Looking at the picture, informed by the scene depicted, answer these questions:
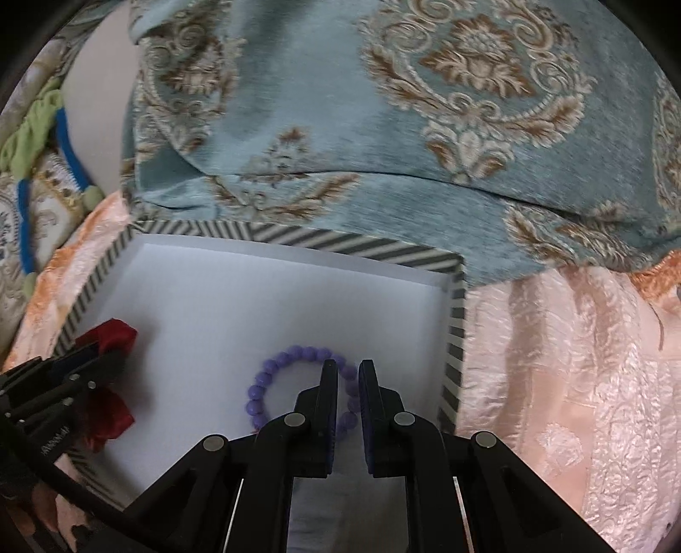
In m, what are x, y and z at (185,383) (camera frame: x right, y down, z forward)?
(-0.107, 0.056, 0.149)

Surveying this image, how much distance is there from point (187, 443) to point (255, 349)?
8.0cm

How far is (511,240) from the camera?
0.175 meters

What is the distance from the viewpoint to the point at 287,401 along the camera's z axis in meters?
0.141

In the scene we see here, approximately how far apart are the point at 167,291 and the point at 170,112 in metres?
0.222

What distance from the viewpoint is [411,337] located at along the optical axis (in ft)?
0.509

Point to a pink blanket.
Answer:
(575, 362)

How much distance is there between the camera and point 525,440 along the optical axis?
97mm

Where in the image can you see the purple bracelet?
[298,383]

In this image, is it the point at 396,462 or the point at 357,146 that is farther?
the point at 357,146

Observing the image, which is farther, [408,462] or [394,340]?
[394,340]

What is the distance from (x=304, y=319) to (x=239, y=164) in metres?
0.203

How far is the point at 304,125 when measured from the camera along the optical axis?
205mm

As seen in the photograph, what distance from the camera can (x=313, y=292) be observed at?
179 mm

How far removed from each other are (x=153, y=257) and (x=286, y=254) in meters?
0.160

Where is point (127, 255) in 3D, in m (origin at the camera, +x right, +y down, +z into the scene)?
(-0.241, -0.053, 0.217)

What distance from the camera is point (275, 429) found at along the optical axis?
0.228ft

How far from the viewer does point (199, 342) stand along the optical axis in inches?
6.53

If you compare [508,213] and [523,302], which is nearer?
[523,302]
